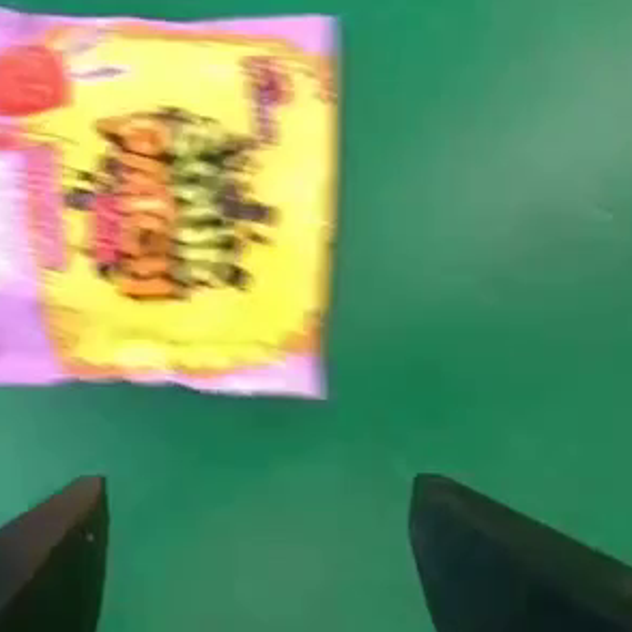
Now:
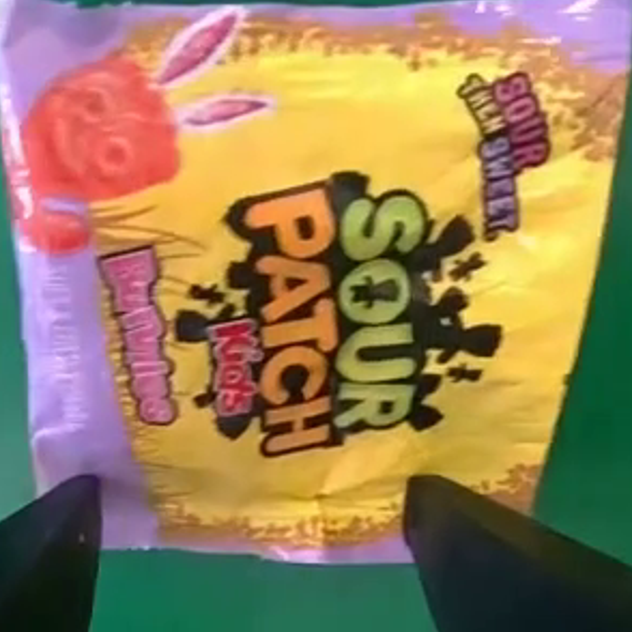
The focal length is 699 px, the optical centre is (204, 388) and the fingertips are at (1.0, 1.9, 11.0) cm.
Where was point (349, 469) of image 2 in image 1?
[194, 319]
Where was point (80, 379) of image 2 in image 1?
[7, 234]
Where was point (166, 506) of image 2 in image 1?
[58, 337]
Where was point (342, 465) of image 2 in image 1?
[188, 315]
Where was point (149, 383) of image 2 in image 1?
[50, 237]
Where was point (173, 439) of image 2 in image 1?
[67, 284]
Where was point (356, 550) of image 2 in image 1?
[210, 381]
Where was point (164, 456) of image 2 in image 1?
[62, 298]
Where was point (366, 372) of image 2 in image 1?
[194, 237]
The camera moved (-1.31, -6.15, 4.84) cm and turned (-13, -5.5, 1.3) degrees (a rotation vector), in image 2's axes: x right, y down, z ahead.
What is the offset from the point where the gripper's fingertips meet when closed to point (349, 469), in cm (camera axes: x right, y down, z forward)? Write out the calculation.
Match in image 1: (194, 319)
Lens distortion: small
Corrected for the turn = (194, 319) rotated by (13, 5.5, -1.3) degrees = (259, 151)
Disparity in y = 151 - 469 = -318 px
Pixels from centre = 151 - 388 = -237 px
Depth = (focal length * move down - pixels from centre * move ahead) / disparity = (699 * (-6.15) - (-237) * 4.84) / (-318) = (-4298.85 - (-1147.08)) / (-318) = -3151.77 / (-318) = 9.9 cm
Right of the camera = (x - centre x) * depth / focal length = (349 - 204) * 9.9 / 699 = 2.1 cm
Down from the camera = (y - centre y) * depth / focal length = (469 - 388) * 9.9 / 699 = 1.1 cm
Offset = (right, down, depth) - fingertips = (2.1, 1.1, 9.9) - (1.0, 1.9, 11.0) = (1.1, -0.8, -1.1) cm
Between the fingers? maybe
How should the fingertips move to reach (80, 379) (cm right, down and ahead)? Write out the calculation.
Match in image 1: (7, 234)
Lens distortion: small
Corrected for the turn = (7, 234) rotated by (13, 5.5, -1.3) degrees = (60, 66)
Disparity in y = 66 - 379 = -313 px
Pixels from centre = 66 - 388 = -322 px
Depth = (focal length * move down - pixels from centre * move ahead) / disparity = (699 * (-6.15) - (-322) * 4.84) / (-313) = (-4298.85 - (-1558.48)) / (-313) = -2740.37 / (-313) = 8.8 cm
Right of the camera = (x - centre x) * depth / focal length = (80 - 204) * 8.8 / 699 = -1.6 cm
Down from the camera = (y - centre y) * depth / focal length = (379 - 388) * 8.8 / 699 = -0.1 cm
Offset = (right, down, depth) - fingertips = (-1.6, -0.1, 8.8) - (1.0, 1.9, 11.0) = (-2.6, -2.0, -2.2) cm
Between the fingers? no
